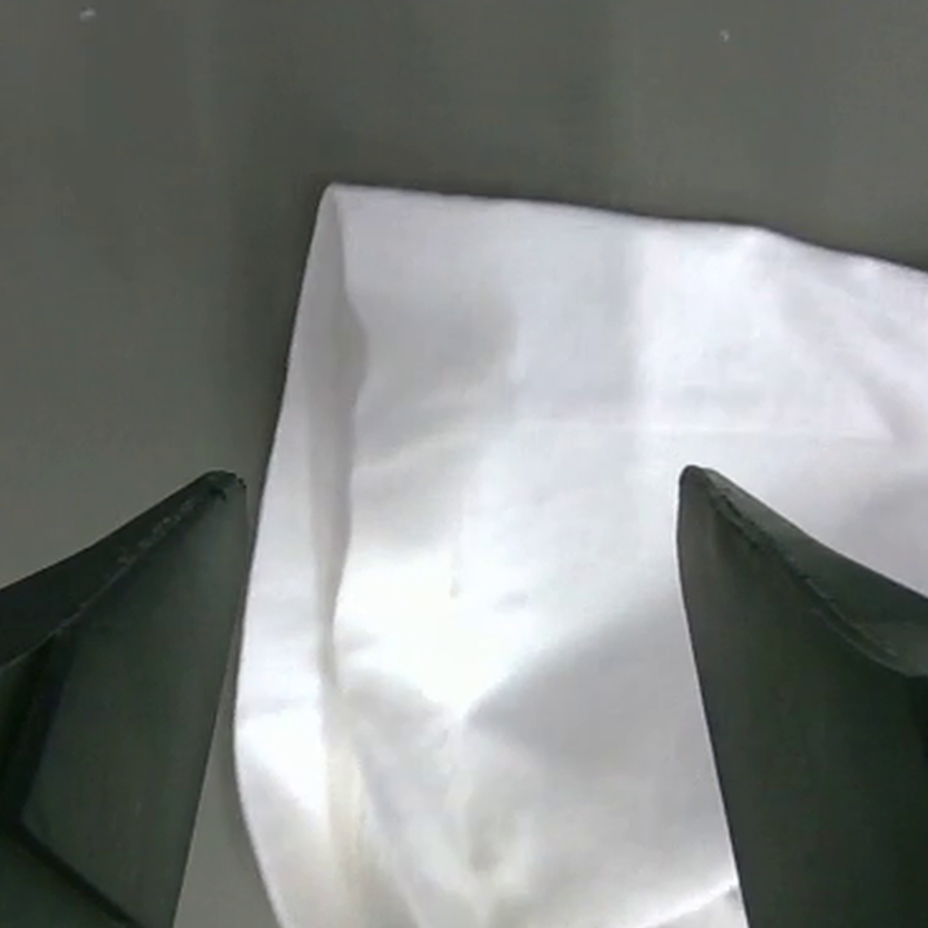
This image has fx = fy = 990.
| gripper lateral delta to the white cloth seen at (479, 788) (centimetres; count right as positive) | 0.5 |
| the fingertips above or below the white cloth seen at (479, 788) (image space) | above |
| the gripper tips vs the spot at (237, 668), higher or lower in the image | higher |
